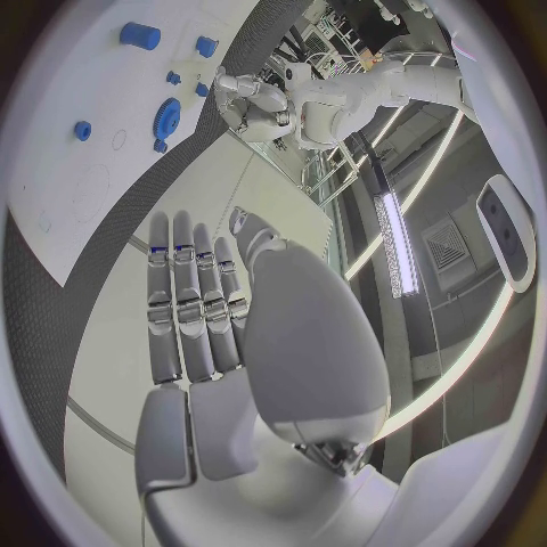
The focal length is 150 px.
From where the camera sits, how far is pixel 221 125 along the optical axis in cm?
51.7

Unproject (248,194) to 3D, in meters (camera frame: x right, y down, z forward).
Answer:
(-0.160, -0.501, 1.148)

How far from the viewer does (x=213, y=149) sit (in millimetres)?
985

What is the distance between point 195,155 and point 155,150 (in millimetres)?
299

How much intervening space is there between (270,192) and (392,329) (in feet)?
6.76

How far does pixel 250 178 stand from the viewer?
3.685 ft

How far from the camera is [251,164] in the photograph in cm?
110.0

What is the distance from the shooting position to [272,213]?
124.4cm

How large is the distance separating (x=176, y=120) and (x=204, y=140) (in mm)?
324

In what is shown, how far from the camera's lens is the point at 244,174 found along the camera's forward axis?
1.10 metres

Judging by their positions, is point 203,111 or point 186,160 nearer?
point 203,111

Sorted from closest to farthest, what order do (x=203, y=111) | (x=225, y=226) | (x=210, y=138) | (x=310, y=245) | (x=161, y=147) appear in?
(x=161, y=147), (x=203, y=111), (x=210, y=138), (x=225, y=226), (x=310, y=245)

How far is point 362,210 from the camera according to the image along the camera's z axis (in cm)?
261.6

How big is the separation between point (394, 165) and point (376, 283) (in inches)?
104.02

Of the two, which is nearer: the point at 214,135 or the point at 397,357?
the point at 214,135

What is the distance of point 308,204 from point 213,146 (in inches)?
35.24

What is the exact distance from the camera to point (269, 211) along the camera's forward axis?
123.1 centimetres

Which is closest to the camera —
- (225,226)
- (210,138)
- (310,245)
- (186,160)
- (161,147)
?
(161,147)

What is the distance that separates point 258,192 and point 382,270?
6.725 feet

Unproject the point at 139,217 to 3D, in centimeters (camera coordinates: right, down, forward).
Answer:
(-31.2, -10.9, 28.4)

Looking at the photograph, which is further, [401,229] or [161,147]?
[401,229]

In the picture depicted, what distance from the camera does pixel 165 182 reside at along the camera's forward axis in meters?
0.35

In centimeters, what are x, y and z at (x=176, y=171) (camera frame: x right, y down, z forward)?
(-28.2, -24.8, 37.7)
